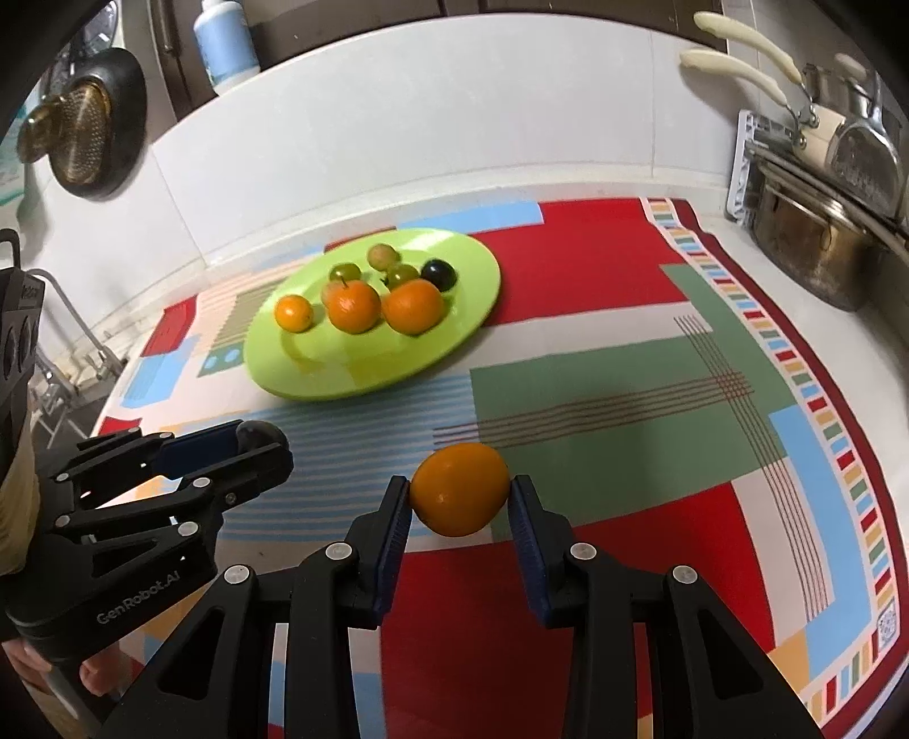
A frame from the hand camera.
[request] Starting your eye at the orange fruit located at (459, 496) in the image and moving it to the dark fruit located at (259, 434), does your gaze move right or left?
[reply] left
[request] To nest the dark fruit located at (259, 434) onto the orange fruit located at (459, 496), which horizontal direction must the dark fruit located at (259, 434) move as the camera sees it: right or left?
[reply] right
